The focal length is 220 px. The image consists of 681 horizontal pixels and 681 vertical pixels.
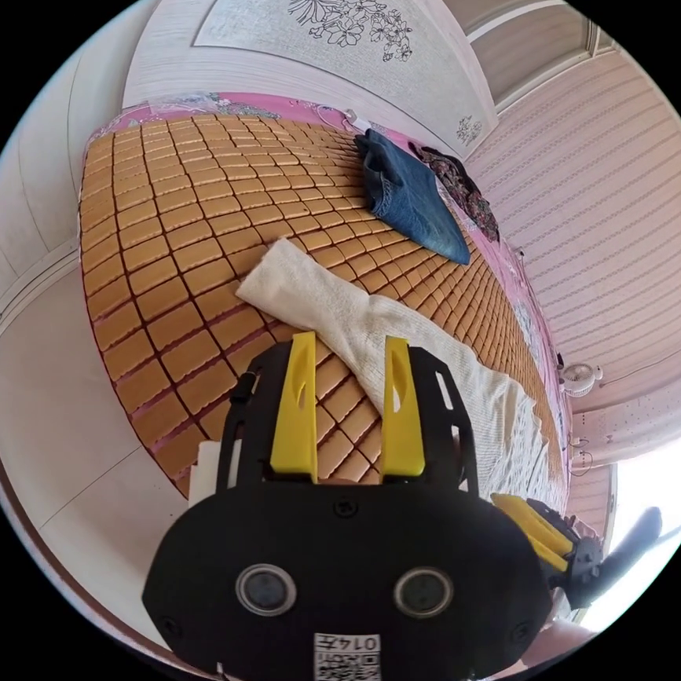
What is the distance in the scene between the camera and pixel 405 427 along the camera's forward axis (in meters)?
0.072

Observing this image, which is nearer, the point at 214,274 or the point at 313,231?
the point at 214,274

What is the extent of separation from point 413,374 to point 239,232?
19.3cm

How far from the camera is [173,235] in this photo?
14.6 centimetres

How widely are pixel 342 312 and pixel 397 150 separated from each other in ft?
1.524

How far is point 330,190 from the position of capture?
276mm

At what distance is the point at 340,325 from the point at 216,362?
110 millimetres

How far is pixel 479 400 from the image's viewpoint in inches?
11.26

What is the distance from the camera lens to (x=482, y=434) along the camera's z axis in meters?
0.267

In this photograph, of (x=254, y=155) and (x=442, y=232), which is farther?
(x=442, y=232)

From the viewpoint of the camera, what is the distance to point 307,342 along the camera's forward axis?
0.108 metres

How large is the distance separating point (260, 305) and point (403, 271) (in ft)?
0.703

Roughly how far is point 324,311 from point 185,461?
0.162m

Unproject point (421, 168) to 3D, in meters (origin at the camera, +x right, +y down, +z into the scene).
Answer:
(0.199, -0.433, 0.432)

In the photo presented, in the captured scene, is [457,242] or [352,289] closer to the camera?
[352,289]

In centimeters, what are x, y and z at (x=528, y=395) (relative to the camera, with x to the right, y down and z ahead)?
(54.4, 16.6, 49.1)

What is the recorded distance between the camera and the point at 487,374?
0.335 m

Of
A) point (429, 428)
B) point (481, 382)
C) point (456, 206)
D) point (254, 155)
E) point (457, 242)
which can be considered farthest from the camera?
point (456, 206)

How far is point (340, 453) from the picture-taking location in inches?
6.68

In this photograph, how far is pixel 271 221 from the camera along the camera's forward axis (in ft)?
0.681

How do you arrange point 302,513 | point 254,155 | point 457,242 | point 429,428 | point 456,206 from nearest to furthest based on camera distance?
point 302,513 → point 429,428 → point 254,155 → point 457,242 → point 456,206

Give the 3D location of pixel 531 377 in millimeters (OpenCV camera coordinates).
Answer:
(643, 132, 572)

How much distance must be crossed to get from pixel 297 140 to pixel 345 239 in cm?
23.6
